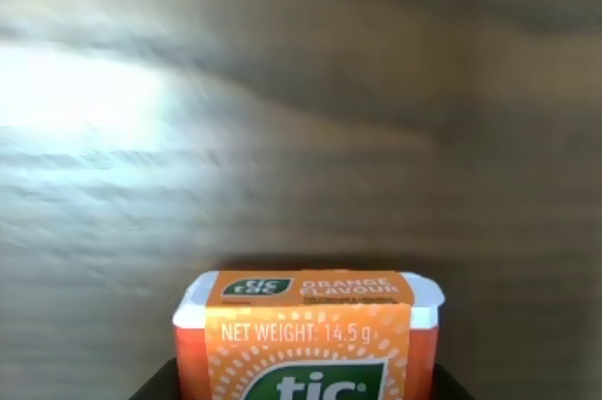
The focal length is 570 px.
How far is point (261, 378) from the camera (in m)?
0.078
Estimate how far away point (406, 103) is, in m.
0.102
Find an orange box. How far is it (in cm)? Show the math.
Pixel: (303, 343)
Edges: (182, 386), (429, 386)
Apparent size = 429 - 182 = 247 px
Physical size ~ 3.5 cm
Distance from the camera = focal length * physical size / apparent size = 570 * 3.5 / 247 = 8.1 cm
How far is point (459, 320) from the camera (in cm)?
10.9
